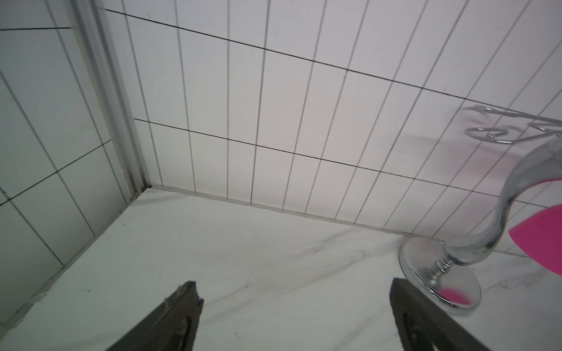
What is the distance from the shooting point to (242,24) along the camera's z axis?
295 mm

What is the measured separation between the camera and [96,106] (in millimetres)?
337

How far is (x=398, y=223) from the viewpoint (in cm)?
48.2

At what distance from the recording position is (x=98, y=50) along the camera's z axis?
30.5cm

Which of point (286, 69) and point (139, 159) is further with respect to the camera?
point (139, 159)

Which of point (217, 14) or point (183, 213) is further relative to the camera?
point (183, 213)

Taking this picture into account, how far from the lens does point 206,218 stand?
39.8 cm

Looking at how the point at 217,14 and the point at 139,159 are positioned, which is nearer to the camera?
the point at 217,14

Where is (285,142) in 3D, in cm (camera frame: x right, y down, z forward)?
(-0.5, -6.2, 39.3)

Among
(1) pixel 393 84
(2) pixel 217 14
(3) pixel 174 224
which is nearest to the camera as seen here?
(2) pixel 217 14

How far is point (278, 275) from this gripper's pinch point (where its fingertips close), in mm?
267

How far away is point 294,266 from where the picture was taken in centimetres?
35.6

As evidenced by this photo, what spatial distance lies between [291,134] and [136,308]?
34.3cm

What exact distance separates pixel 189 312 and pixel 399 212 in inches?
19.27

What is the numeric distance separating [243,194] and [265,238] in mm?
123

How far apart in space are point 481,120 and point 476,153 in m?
0.07

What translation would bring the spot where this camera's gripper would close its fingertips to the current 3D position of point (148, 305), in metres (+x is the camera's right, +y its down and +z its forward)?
(-0.193, 0.117, 0.176)

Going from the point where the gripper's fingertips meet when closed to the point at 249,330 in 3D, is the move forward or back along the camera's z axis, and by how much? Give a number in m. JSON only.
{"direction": "forward", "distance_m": 0.175}

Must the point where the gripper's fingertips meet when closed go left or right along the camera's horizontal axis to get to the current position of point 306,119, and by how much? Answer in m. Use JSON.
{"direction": "right", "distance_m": 0.033}

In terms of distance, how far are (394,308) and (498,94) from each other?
42.2cm

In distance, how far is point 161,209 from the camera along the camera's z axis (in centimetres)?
39.6

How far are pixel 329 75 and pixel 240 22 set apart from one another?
0.15 m

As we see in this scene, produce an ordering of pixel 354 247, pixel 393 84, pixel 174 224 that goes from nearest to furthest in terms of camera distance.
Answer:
1. pixel 393 84
2. pixel 174 224
3. pixel 354 247

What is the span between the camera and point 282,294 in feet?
1.04

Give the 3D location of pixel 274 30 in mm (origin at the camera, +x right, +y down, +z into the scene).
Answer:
(-20, -205, 297)

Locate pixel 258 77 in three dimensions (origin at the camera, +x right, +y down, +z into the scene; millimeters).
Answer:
(-50, -155, 332)

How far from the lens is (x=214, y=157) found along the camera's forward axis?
16.47 inches
